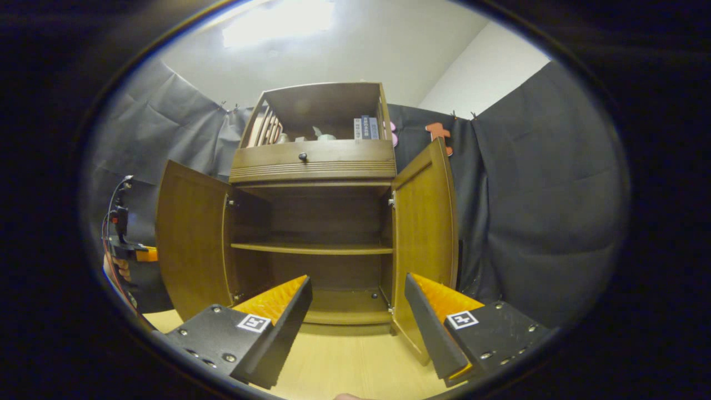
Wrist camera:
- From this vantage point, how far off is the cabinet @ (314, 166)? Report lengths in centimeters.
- 50.7 cm.
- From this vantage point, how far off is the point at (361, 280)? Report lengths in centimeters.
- 78.9 cm.
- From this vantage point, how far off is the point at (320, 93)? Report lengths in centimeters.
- 70.3 cm.
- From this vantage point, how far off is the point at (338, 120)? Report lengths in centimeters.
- 95.2 cm.
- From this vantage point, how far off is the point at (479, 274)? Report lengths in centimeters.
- 87.1 cm.
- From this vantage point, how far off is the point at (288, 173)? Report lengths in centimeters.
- 49.8 cm.
